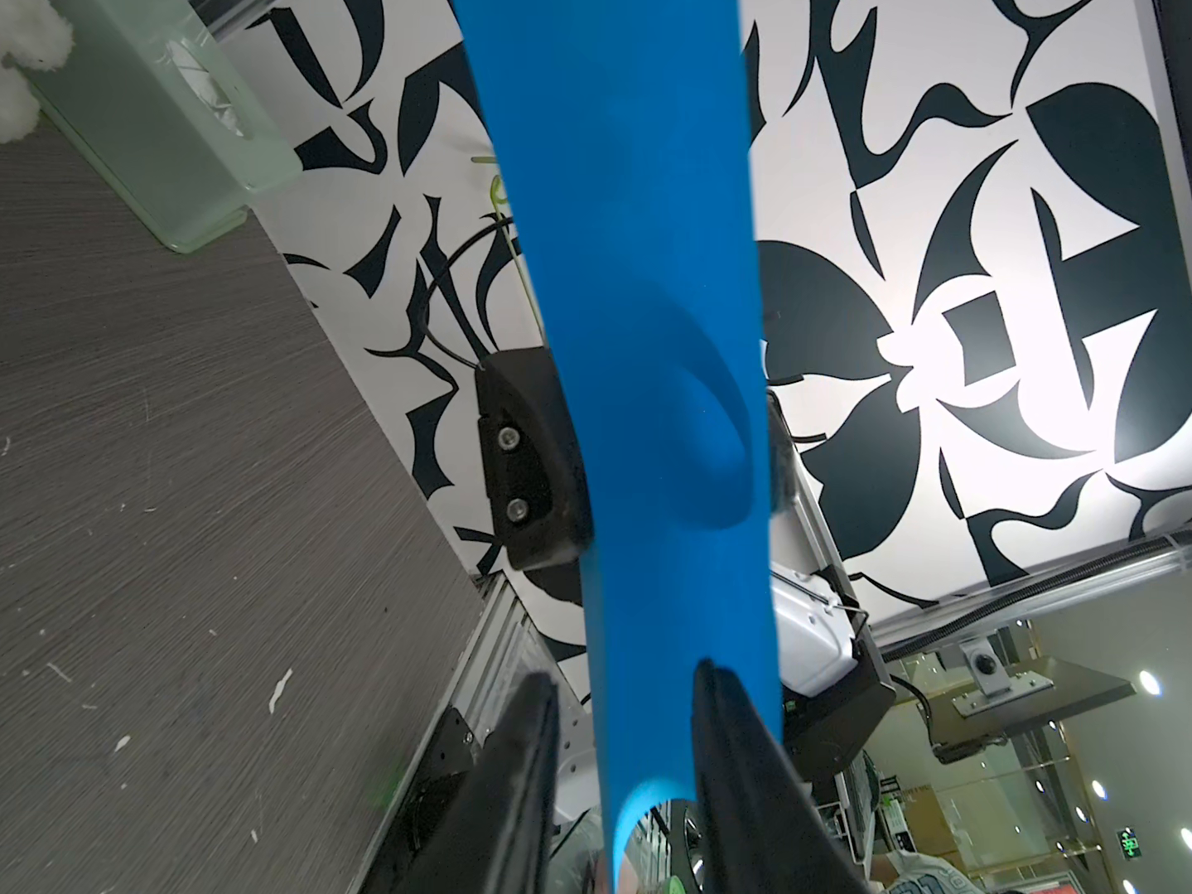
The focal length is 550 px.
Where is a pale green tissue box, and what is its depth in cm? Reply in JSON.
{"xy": [150, 101], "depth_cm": 46.5}
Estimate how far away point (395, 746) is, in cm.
54.3
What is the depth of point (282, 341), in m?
0.608
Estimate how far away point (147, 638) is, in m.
0.388
